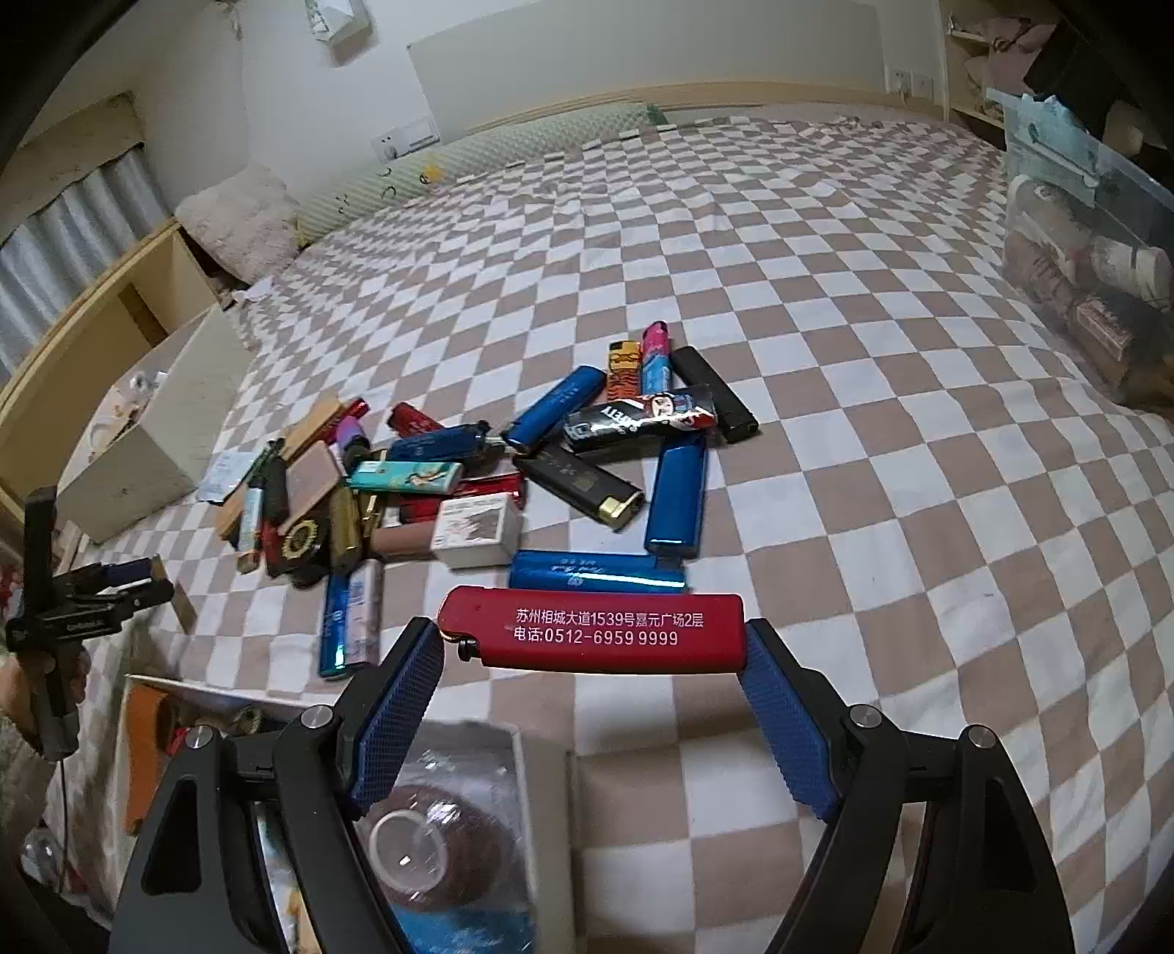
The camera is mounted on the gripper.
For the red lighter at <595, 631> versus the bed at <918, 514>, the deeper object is the bed.
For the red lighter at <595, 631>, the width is 2cm.
